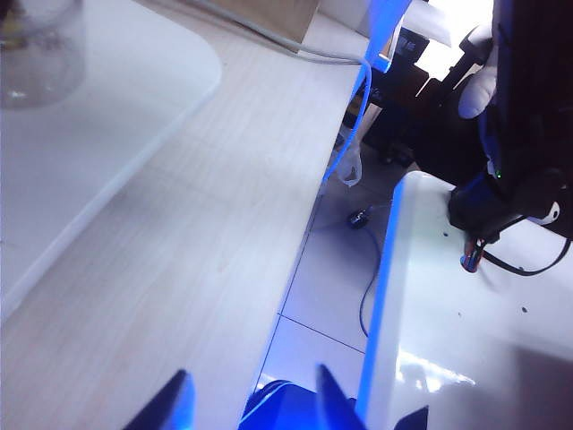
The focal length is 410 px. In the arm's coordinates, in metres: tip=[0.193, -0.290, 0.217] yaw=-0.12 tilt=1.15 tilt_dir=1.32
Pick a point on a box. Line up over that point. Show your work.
Box: pixel (38, 49)
Spot straight below the gripper: below the image
Gap right in the image ≈ -0.156 m
Gap up in the image ≈ 0.253 m
Image right, in the arm's axes = (cos(yaw), sin(yaw)) = (cos(-0.12), sin(-0.12)) = (0.993, -0.120)
Image up, in the arm's axes = (-sin(yaw), cos(yaw)) = (0.120, 0.993)
Move = gap right · image right + gap up · image up = -0.156 · (0.993, -0.120) + 0.253 · (0.120, 0.993) = (-0.125, 0.270) m
Goal = tip + move = (0.193, -0.290) + (-0.125, 0.270) = (0.068, -0.020) m
Length of the move = √((-0.125)² + 0.270²) = 0.298 m
Lined up already (within 0.02 m)? 0.298 ≥ 0.02, so no
